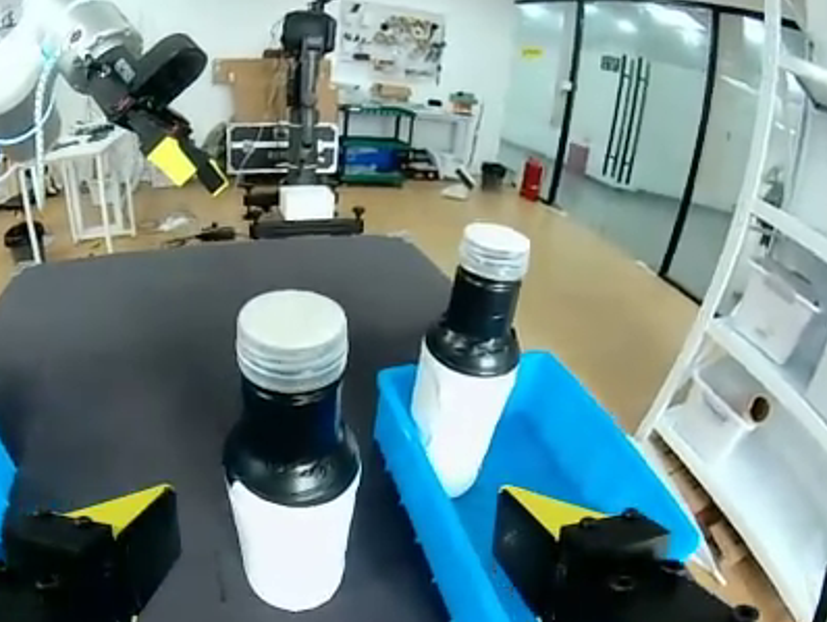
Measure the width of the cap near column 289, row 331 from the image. 3.7 cm
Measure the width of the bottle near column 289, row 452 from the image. 5.7 cm
